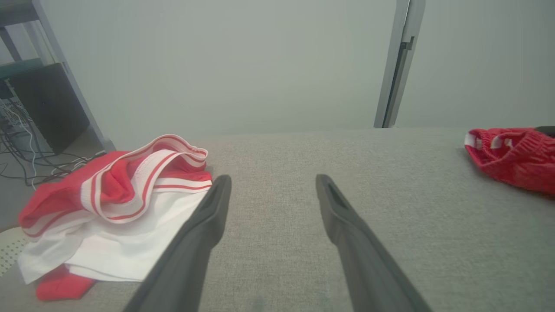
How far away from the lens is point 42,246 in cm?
17.2

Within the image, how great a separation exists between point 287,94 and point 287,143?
324 mm

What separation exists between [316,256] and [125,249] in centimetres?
17.1

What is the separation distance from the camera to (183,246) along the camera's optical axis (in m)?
0.065

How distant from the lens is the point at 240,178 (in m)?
0.280

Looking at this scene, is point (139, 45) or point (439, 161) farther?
point (139, 45)

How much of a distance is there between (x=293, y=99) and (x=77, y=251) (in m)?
0.588

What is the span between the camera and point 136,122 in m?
0.711

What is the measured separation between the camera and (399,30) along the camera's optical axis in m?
0.538

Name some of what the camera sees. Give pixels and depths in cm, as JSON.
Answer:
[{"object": "dark computer case", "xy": [43, 108], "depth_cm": 113.7}, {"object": "plain pale grey wall", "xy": [217, 65], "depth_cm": 59.9}, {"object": "grey metal post", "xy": [399, 65], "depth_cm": 59.2}]

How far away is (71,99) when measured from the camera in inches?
55.26

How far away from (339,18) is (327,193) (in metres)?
0.598

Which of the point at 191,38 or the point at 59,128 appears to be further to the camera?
the point at 59,128

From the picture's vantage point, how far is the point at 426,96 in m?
0.625

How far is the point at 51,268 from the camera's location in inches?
6.84

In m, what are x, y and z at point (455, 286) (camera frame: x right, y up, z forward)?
(0.133, -0.089, 0.152)

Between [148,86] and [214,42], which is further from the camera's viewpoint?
[148,86]

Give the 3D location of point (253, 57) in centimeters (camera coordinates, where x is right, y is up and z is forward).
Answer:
(-6.4, 30.5, 58.4)
